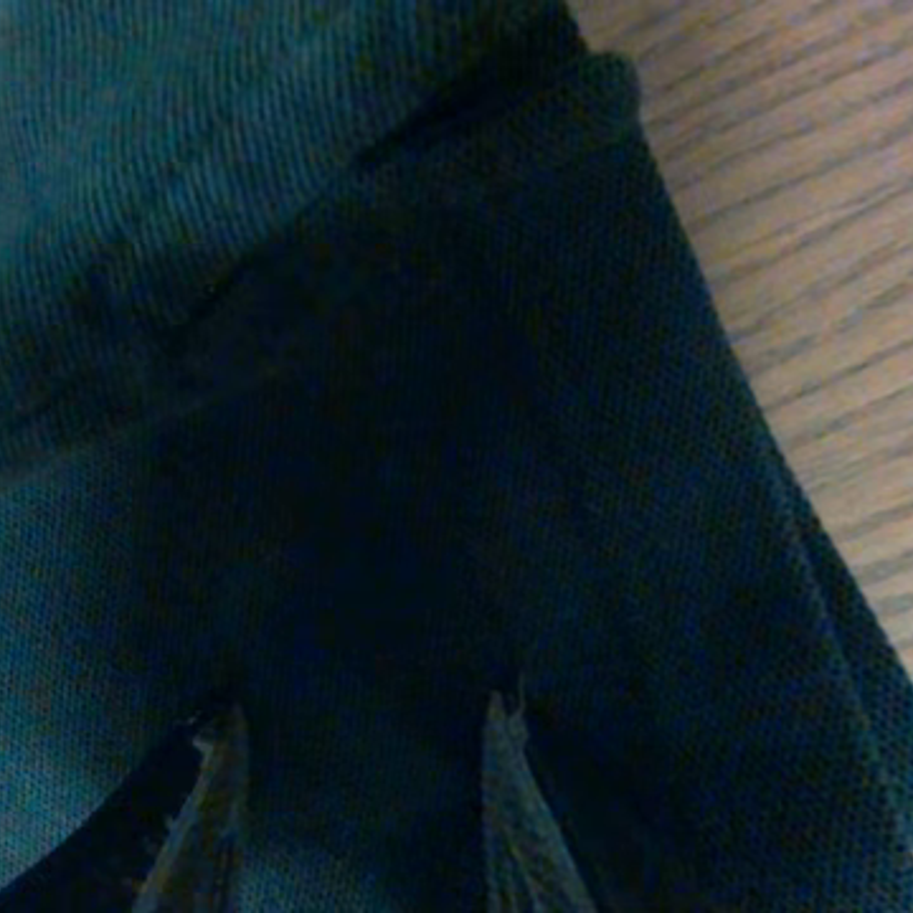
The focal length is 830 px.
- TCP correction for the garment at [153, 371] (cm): left 2.5, up 4.0
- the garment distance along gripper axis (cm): 1.9
